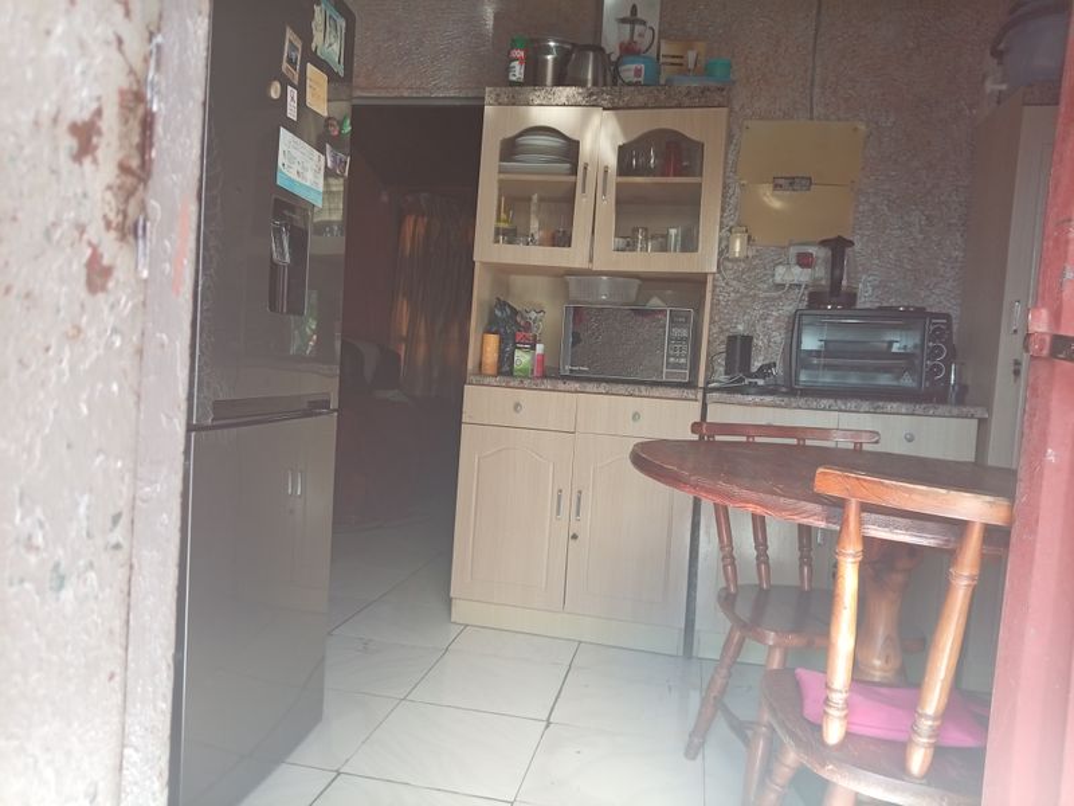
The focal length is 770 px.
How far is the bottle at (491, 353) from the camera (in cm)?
280.6
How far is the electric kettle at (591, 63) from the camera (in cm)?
273.1
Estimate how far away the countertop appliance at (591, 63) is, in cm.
273.1
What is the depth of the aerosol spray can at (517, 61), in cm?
276.3
